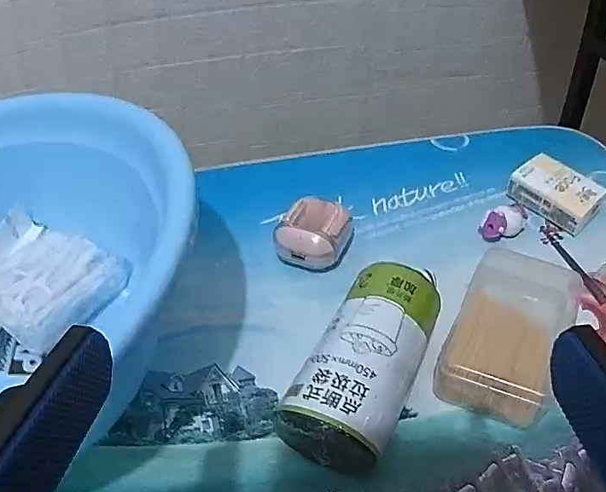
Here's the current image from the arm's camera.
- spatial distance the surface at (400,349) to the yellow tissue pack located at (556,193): 18.9 centimeters.
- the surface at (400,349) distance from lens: 22.4 centimeters.
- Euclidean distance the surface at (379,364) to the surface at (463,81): 77.0 centimeters.
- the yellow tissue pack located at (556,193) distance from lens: 33.3 centimeters.
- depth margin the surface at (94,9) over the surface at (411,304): 42.8 centimeters.
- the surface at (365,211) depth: 35.8 centimeters.
